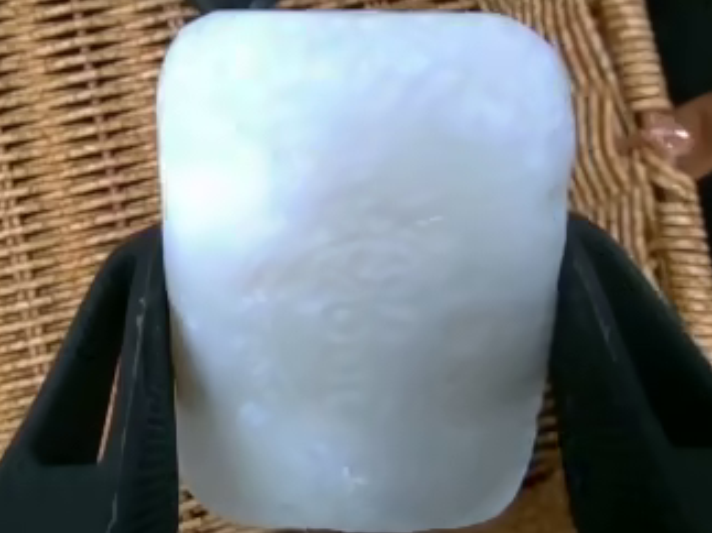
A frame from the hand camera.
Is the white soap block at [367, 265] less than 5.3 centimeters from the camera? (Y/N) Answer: N
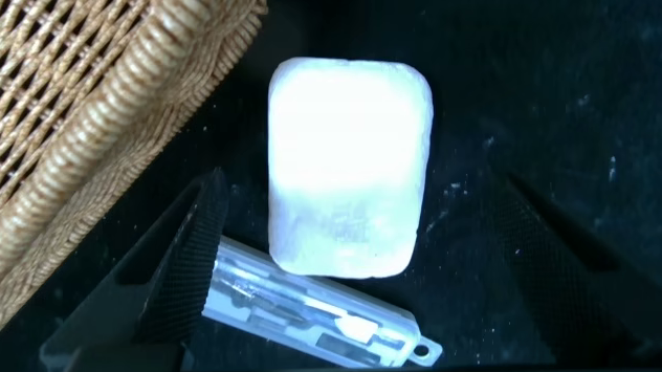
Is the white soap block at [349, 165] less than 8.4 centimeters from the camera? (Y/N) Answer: N
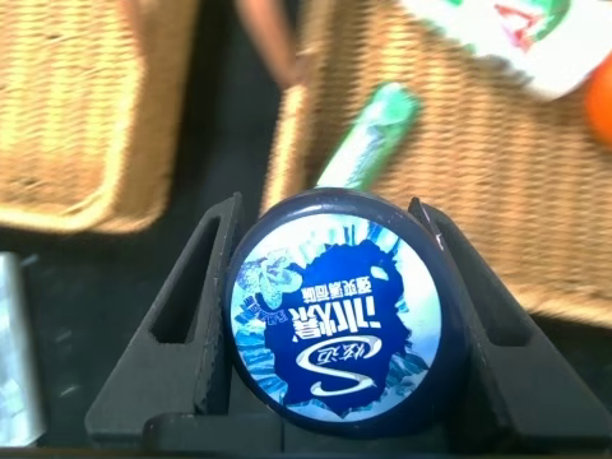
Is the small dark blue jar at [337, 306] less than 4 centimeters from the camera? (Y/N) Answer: N
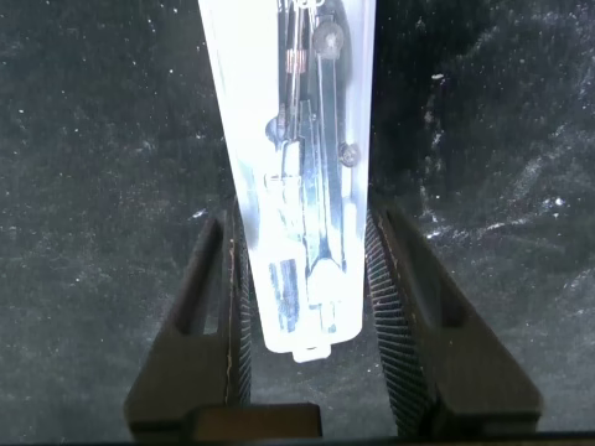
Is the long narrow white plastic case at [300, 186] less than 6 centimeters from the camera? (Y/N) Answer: N
